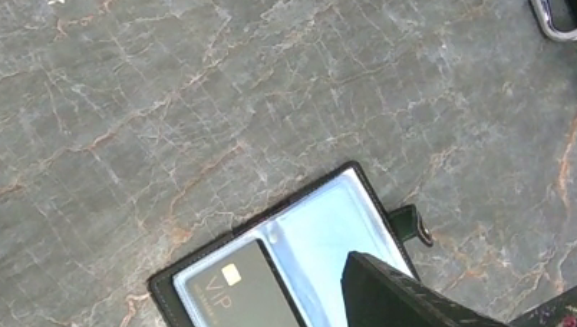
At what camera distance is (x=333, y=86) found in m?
0.419

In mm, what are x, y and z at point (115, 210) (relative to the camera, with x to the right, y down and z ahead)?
(-97, 26, 338)

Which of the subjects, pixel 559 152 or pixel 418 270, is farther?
pixel 559 152

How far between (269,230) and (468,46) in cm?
21.2

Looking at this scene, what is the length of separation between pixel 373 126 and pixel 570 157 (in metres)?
0.168

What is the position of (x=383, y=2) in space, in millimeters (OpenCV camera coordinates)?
(62, -110, 451)

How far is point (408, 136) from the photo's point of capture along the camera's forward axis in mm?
439

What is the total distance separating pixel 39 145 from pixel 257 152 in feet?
0.431

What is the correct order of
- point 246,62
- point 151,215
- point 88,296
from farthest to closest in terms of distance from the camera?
point 246,62, point 151,215, point 88,296

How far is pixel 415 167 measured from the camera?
43.7cm

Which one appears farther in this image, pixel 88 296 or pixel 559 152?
pixel 559 152

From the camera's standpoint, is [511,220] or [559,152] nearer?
[511,220]

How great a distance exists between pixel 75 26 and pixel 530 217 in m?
0.338

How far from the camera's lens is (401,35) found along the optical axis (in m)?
0.452

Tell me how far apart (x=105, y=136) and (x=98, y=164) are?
16 millimetres

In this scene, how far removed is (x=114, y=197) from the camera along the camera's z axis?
339mm

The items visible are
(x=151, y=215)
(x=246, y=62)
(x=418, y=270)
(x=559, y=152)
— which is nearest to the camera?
(x=151, y=215)

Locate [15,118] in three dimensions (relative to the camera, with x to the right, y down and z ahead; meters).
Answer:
(-0.149, -0.025, 0.322)

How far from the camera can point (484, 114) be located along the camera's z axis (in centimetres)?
47.2

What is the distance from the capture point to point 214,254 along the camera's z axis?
1.154 feet

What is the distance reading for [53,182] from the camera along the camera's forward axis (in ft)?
1.066

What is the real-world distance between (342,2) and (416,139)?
0.105 meters

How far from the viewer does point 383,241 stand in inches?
15.96
